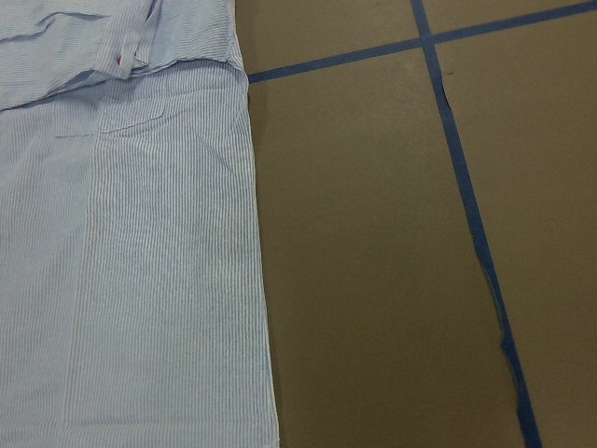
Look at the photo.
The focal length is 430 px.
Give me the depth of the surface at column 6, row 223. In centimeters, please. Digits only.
38.2
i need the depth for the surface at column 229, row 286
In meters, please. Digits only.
0.329
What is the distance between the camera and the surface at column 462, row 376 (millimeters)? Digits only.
285
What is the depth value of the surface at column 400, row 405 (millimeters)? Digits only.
285
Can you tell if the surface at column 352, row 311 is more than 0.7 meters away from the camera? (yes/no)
no
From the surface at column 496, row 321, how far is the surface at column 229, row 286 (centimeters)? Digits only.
19.2
